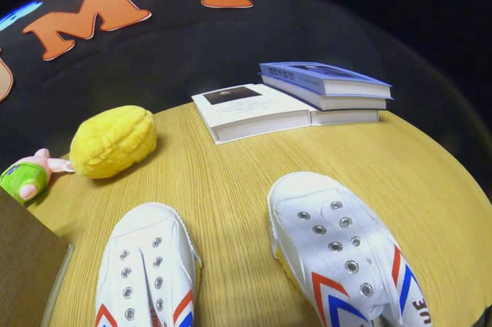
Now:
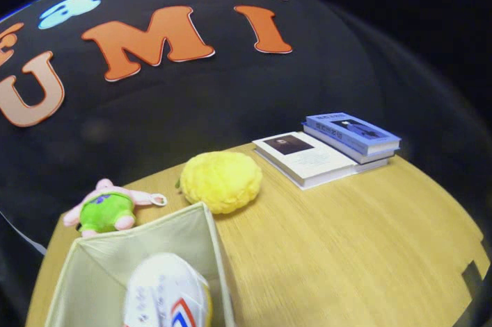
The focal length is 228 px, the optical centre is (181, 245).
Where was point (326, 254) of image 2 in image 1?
hidden
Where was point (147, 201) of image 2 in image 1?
[60, 168]
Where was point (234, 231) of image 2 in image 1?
[105, 199]
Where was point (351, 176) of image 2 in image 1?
[308, 128]
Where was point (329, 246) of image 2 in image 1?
[196, 224]
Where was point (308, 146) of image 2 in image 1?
[254, 94]
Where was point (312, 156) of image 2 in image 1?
[248, 103]
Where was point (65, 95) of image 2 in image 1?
[13, 79]
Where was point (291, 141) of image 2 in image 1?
[237, 91]
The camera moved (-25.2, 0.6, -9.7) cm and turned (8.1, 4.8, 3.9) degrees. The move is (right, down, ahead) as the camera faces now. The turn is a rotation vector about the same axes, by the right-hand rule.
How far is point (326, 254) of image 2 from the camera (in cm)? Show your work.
Match in image 1: hidden, so can't triangulate
Depth ≈ 31.8 cm
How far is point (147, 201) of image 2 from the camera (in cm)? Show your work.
Match in image 1: (60, 168)
Lens distortion: too large to triangulate
Depth ≈ 56.5 cm
